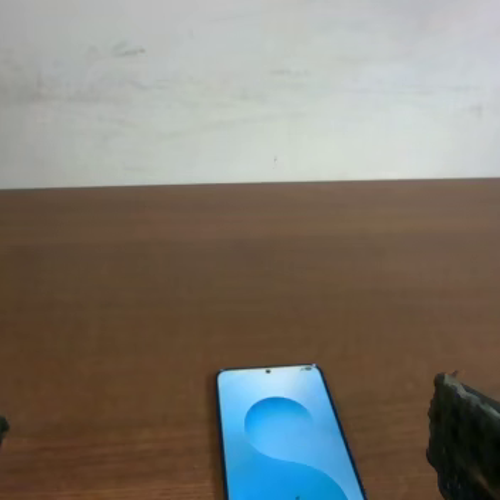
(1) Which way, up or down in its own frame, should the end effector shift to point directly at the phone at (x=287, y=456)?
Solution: Move the gripper down.
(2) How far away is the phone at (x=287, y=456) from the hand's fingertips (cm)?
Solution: Estimated at 20.3 cm.
